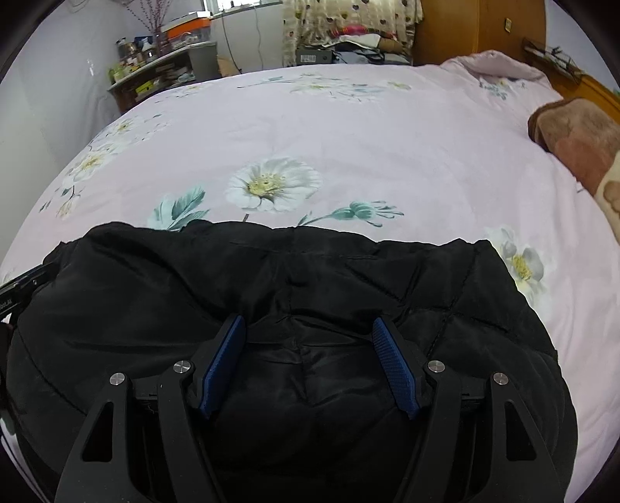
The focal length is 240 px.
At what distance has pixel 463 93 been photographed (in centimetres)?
46.6

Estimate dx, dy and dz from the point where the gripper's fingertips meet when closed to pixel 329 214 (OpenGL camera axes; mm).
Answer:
(18, 77, -88)

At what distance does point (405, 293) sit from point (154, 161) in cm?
41.5

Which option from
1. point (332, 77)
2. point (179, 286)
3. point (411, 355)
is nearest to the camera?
point (411, 355)

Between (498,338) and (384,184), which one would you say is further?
(384,184)

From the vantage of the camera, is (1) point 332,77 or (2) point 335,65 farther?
(2) point 335,65

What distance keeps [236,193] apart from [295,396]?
21.6 centimetres

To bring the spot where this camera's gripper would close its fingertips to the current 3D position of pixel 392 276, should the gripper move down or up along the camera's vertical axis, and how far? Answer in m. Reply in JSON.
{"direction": "up", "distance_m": 0.026}

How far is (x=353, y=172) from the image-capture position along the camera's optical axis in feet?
0.814

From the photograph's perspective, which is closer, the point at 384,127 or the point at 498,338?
the point at 498,338

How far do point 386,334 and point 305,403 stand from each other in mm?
47

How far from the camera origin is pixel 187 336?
11.6cm

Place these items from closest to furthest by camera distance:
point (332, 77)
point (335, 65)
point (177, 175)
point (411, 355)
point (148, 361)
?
1. point (411, 355)
2. point (148, 361)
3. point (177, 175)
4. point (332, 77)
5. point (335, 65)

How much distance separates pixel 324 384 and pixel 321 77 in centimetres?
73.3

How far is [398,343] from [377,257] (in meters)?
0.061

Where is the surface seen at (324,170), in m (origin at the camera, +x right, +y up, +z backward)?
(0.018, 0.100, -0.255)

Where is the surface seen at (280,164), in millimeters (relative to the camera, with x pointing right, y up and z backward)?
(-33, 113, -269)

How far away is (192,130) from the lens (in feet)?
1.215

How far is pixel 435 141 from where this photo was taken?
0.937ft

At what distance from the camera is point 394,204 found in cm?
21.6

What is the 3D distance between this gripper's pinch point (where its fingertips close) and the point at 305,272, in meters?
0.029

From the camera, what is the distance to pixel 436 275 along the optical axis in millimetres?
129

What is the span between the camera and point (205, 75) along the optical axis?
1.111m

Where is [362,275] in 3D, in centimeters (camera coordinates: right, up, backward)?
(3.0, -0.9, -13.2)

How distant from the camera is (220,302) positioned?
12.5cm

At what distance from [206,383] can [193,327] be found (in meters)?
0.063

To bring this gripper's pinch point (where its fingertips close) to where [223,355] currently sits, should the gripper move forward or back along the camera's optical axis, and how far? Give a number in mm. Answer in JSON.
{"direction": "back", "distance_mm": 46}
